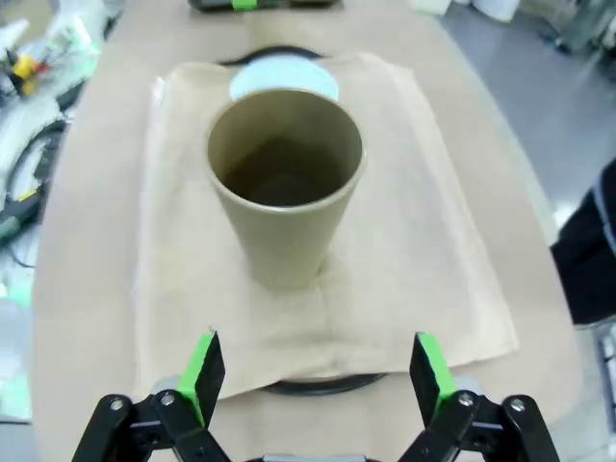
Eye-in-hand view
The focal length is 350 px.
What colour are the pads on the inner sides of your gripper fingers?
The pads are bright green.

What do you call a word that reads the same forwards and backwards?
A palindrome

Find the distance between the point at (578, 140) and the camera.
Somewhere near 69.9 in.

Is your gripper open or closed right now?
Open

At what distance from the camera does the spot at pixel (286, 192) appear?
Somewhere near 10.7 in.

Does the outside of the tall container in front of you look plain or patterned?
Plain, with no pattern

